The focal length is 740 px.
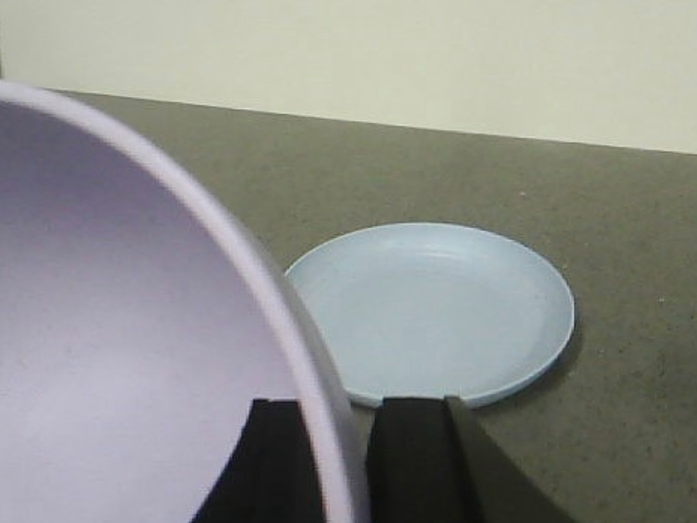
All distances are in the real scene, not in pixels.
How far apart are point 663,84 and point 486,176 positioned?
210 mm

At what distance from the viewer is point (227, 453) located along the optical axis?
0.462 ft

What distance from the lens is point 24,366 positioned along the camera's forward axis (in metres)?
0.154

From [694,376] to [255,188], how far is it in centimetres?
47.0

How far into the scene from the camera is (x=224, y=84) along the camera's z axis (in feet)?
3.271

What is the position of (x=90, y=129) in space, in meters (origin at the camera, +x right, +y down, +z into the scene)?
(-0.036, -0.018, 0.103)

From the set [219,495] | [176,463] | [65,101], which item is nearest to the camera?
[219,495]

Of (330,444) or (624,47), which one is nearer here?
(330,444)

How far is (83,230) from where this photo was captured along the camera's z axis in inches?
5.34

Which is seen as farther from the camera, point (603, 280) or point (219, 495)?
point (603, 280)

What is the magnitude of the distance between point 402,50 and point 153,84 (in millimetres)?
373

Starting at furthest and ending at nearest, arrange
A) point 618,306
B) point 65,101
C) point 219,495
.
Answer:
point 618,306 → point 65,101 → point 219,495

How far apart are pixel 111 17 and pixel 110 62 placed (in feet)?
0.212

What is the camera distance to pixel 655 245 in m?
0.656

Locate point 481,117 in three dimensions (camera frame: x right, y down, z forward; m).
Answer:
(0.160, -0.172, 0.883)

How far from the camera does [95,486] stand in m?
0.151

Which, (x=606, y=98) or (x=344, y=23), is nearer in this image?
(x=606, y=98)

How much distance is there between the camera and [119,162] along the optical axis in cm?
11.9

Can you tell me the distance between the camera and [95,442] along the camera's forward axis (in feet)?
0.497

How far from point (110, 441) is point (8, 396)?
2.4cm

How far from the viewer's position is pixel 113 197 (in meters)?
0.127

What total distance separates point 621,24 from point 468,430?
77.6 centimetres

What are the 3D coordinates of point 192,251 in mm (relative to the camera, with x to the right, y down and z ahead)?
(-27, -2, 130)
